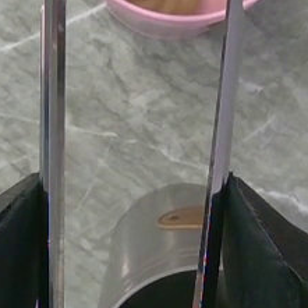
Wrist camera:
pixel x=259, y=276 or pixel x=241, y=110 in front: pixel x=259, y=276
range pixel x=279, y=136 to pixel x=222, y=217: 26 cm
measured depth of pixel x=222, y=217: 13 cm
